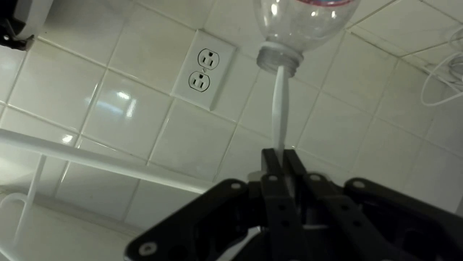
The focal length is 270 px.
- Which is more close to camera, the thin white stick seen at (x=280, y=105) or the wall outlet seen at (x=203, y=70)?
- The thin white stick.
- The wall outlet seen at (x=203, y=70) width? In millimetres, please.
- 70 millimetres.
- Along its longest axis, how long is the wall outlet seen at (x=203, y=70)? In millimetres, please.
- 112 millimetres.
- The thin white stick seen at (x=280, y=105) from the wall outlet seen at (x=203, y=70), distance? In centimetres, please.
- 27.9 centimetres.
